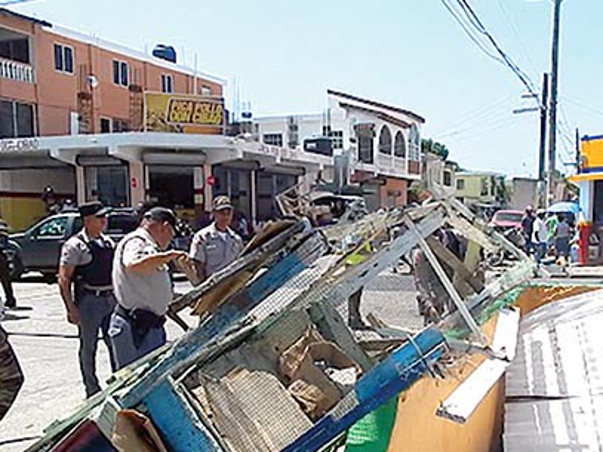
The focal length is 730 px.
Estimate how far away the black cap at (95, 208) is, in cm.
531.2
